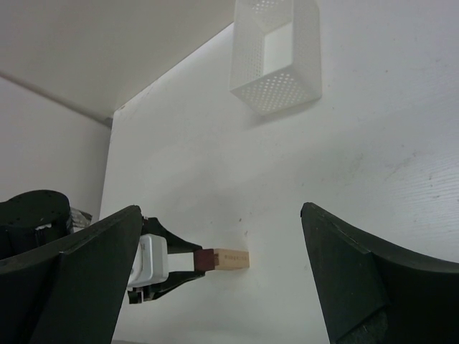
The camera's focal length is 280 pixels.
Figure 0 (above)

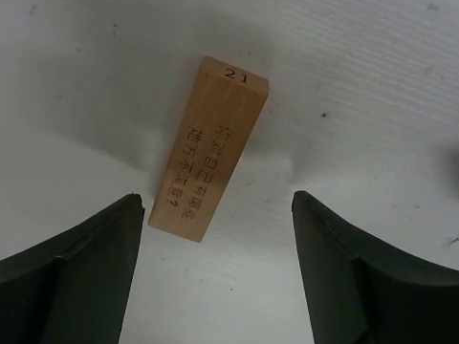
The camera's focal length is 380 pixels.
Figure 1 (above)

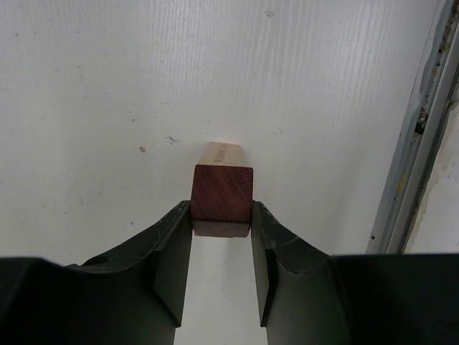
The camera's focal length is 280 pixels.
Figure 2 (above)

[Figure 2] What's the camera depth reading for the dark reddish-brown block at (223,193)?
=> 5.4 inches
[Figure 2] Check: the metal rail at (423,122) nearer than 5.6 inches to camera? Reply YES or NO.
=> NO
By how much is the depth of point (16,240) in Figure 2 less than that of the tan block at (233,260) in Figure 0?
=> 6.6 inches
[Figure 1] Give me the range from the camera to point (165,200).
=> 6.2 inches
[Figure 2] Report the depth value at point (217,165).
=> 5.6 inches
